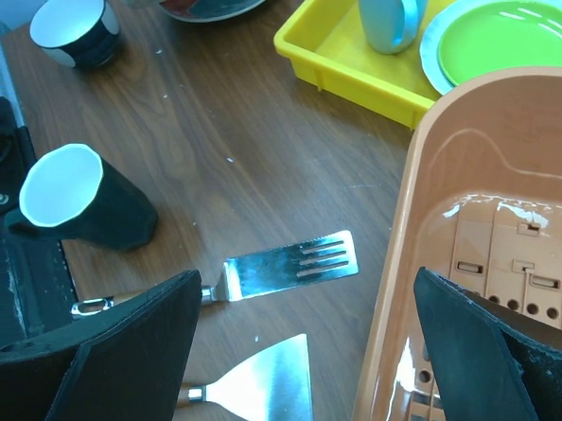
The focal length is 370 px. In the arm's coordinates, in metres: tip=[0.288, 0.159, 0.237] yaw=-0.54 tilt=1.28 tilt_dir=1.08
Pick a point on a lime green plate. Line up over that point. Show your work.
Lime green plate: pixel (501, 35)
Spot straight below the gripper: (344, 341)
Offset right in the picture ≈ 0.188 m
Offset up in the picture ≈ 0.316 m
Picture right, in the arm's axes = (cos(yaw), sin(yaw)) = (cos(-0.54), sin(-0.54)) = (0.858, -0.514)
Picture up, in the arm's axes = (-sin(yaw), cos(yaw)) = (0.514, 0.858)
Move = offset right · picture right + offset up · picture up = 0.188 · (0.858, -0.514) + 0.316 · (0.514, 0.858) = (0.324, 0.174) m
Goal = tip + move = (0.288, 0.159) + (0.324, 0.174) = (0.612, 0.333) m
Length of the move = √(0.324² + 0.174²) = 0.368 m
Lined up already (within 0.02 m)? 0.368 ≥ 0.02, so no
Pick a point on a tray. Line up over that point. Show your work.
Tray: pixel (323, 40)
Spot straight below the gripper: (344, 341)
Offset right in the picture ≈ -0.013 m
Offset up in the picture ≈ 0.377 m
Picture right, in the arm's axes = (cos(yaw), sin(yaw)) = (cos(-0.54), sin(-0.54)) = (0.858, -0.514)
Picture up, in the arm's axes = (-sin(yaw), cos(yaw)) = (0.514, 0.858)
Move = offset right · picture right + offset up · picture up = -0.013 · (0.858, -0.514) + 0.377 · (0.514, 0.858) = (0.183, 0.330) m
Goal = tip + move = (0.288, 0.159) + (0.183, 0.330) = (0.471, 0.489) m
Length of the move = √(0.183² + 0.330²) = 0.377 m
Lined up already (within 0.02 m)? 0.377 ≥ 0.02, so no
